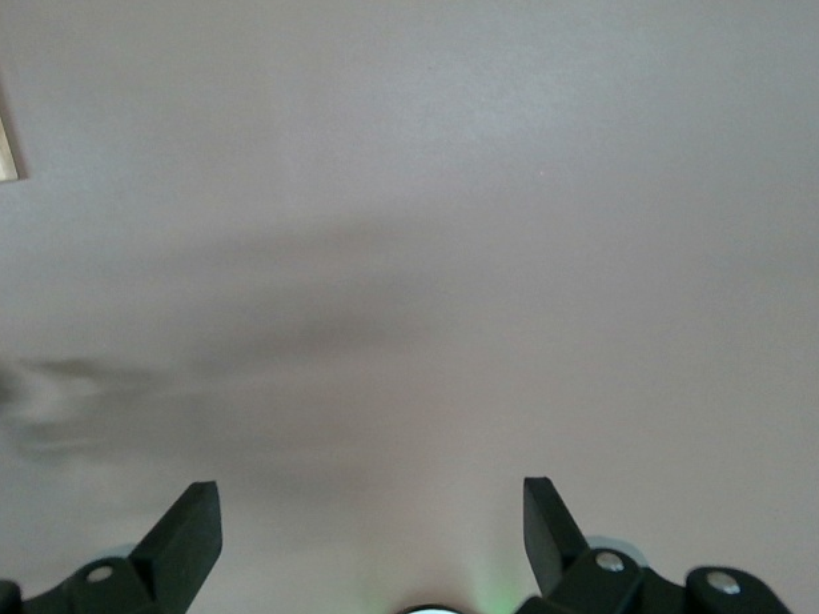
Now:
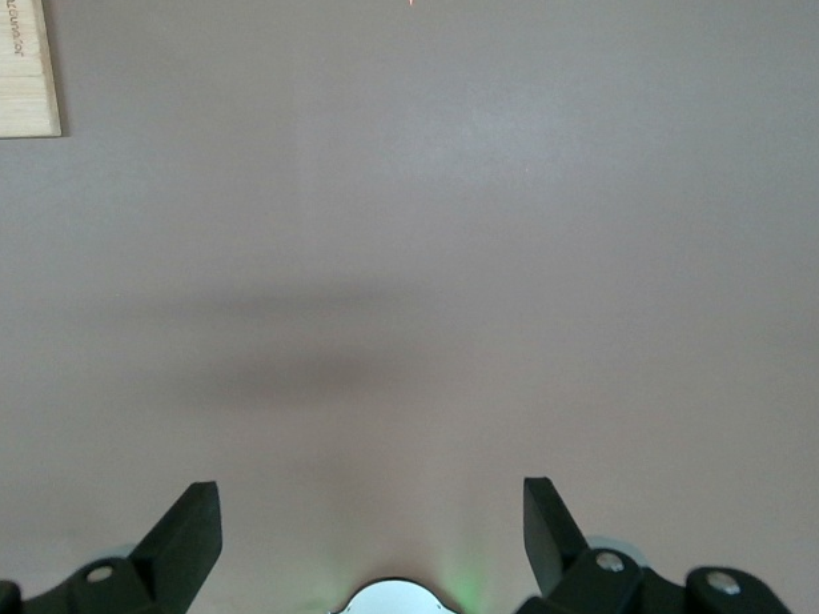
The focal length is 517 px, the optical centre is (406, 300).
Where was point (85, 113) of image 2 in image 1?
[41, 150]
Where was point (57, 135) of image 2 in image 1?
[14, 178]
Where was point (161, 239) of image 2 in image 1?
[143, 280]
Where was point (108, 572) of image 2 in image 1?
on the gripper
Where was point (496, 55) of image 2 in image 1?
[496, 44]
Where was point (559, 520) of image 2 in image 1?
on the gripper
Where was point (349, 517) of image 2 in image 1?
[374, 547]
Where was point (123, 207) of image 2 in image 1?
[97, 249]
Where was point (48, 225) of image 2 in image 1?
[19, 276]
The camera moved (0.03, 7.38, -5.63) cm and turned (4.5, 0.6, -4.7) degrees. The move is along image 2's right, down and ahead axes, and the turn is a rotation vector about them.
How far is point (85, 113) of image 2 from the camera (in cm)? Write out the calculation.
In image 1: (41, 150)
Lens distortion: small
With the camera's turn undone = (41, 150) rotated by (-4.5, -0.6, 4.7) degrees = (53, 163)
Shift in y = 163 - 113 = 50 px
Pixels from centre = 163 - 300 = -137 px
Depth = (focal length × move down - pixels from centre × move ahead) / shift = (517 × 7.38 - (-137) × (-5.63)) / 50 = (3815.46 - 771.31) / 50 = 3044.15 / 50 = 60.9 cm
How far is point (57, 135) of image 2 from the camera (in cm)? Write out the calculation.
In image 1: (14, 178)
Lens distortion: small
With the camera's turn undone = (14, 178) rotated by (-4.5, -0.6, 4.7) degrees = (22, 188)
Shift in y = 188 - 135 = 53 px
Pixels from centre = 188 - 300 = -112 px
Depth = (focal length × move down - pixels from centre × move ahead) / shift = (517 × 7.38 - (-112) × (-5.63)) / 53 = (3815.46 - 630.56) / 53 = 3184.9 / 53 = 60.1 cm
